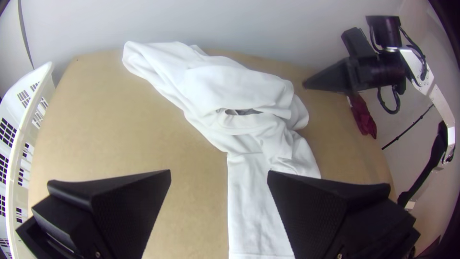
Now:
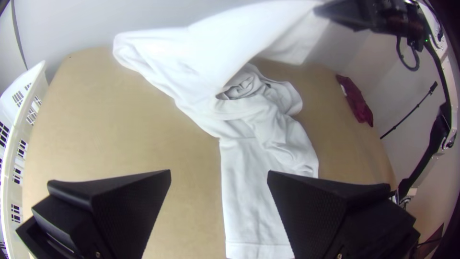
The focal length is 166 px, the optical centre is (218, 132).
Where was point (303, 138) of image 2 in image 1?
[307, 154]
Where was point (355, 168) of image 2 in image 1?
[356, 181]
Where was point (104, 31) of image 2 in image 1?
[112, 33]
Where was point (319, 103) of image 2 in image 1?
[325, 116]
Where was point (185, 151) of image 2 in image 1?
[193, 165]
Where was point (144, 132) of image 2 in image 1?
[153, 144]
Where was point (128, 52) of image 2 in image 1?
[137, 60]
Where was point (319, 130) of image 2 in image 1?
[324, 144]
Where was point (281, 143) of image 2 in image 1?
[287, 158]
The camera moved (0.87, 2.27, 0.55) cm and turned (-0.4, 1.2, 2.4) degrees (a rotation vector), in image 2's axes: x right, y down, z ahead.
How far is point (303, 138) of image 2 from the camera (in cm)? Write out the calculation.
Match in image 1: (307, 154)
Lens distortion: too large to triangulate
Depth by eye: about 28.6 cm
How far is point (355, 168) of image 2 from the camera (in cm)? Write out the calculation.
Match in image 1: (356, 181)
Lens distortion: too large to triangulate
Depth by eye: about 34.7 cm
